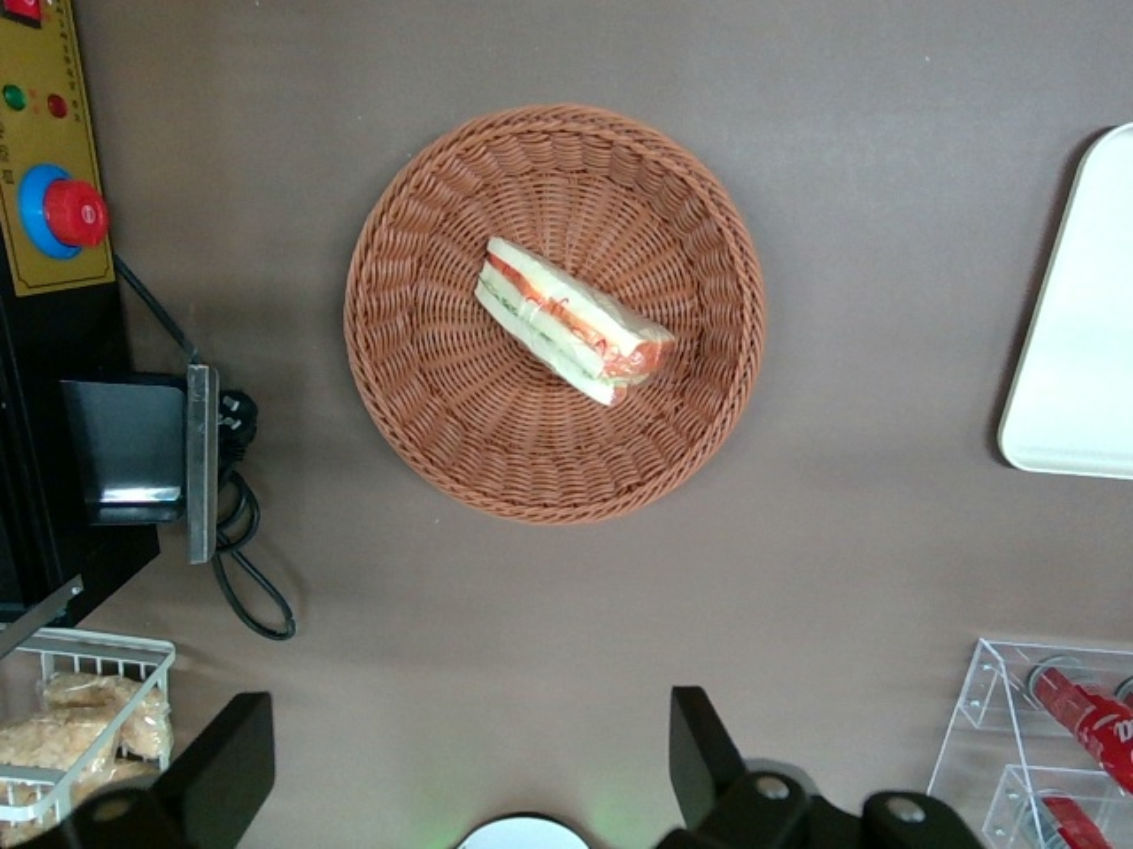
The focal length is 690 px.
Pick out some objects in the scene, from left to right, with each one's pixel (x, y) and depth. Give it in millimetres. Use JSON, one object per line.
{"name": "white wire basket", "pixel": [27, 795], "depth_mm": 514}
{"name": "packaged bread", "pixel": [52, 738], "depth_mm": 554}
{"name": "black yellow control box", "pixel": [53, 214], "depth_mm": 433}
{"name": "packaged bread", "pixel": [121, 772], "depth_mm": 604}
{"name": "packaged bread", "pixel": [146, 733], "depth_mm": 598}
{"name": "wrapped sandwich", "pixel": [601, 347], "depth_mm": 419}
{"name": "round wicker basket", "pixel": [602, 195], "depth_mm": 493}
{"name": "clear acrylic bin", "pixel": [1002, 752], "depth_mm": 665}
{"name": "white tray", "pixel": [1068, 409], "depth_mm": 554}
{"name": "red soda can", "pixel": [1103, 724], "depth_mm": 560}

